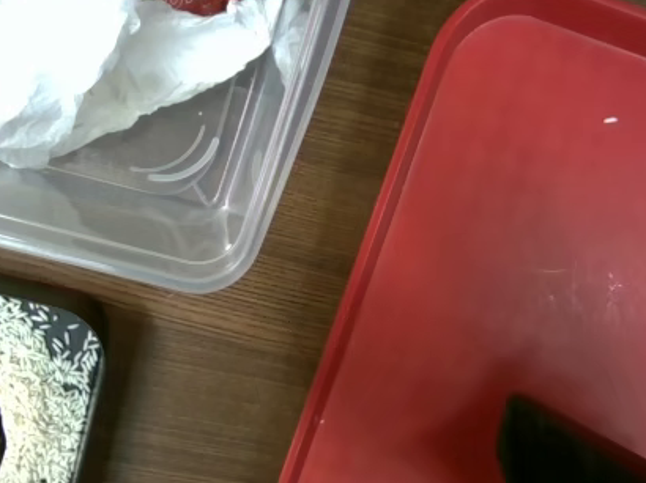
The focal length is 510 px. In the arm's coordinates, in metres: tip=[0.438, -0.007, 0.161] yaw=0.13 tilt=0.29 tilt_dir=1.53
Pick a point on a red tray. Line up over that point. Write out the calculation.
Red tray: pixel (553, 285)
Spot straight below the gripper: (237, 248)
Offset right in the picture ≈ 0.170 m
Offset up in the picture ≈ -0.021 m
Picture right, in the arm's axes = (cos(yaw), sin(yaw)) = (cos(0.13), sin(0.13)) = (0.992, 0.130)
Picture up, in the arm's axes = (-sin(yaw), cos(yaw)) = (-0.130, 0.992)
Move = offset right × picture right + offset up × picture up = 0.170 × (0.992, 0.130) + (-0.021) × (-0.130, 0.992) = (0.171, 0.001) m
New position = tip + move = (0.438, -0.007) + (0.171, 0.001) = (0.609, -0.006) m
Distance to move = √(0.171² + 0.001²) = 0.171 m
Lined up before moving (within 0.02 m)? 0.171 ≥ 0.02, so no
